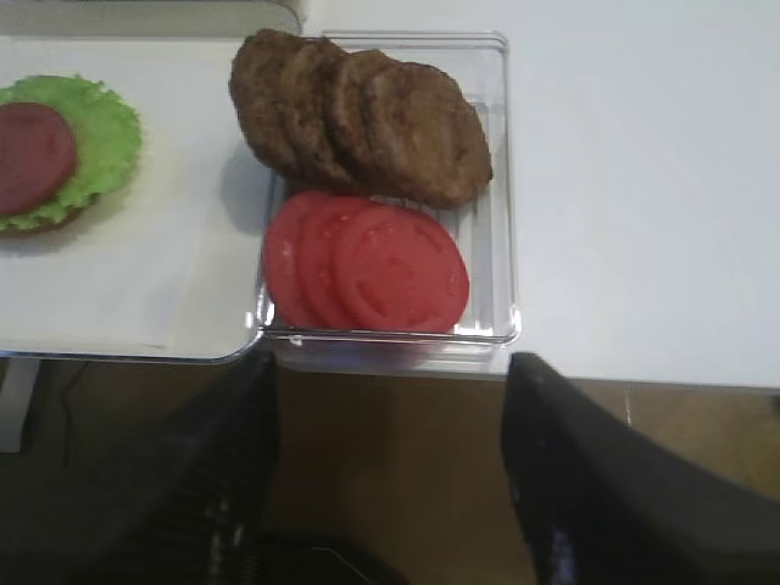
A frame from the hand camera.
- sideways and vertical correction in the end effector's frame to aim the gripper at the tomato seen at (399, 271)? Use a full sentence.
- To line the gripper up with the tomato seen at (399, 271) in its own frame, it should move 0.5 cm to the right and 4.9 cm down.
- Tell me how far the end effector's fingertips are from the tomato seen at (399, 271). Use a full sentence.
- The tomato seen at (399, 271) is located 20.1 cm from the end effector's fingertips.
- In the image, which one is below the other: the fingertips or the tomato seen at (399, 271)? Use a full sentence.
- In the image, the fingertips are below the tomato seen at (399, 271).
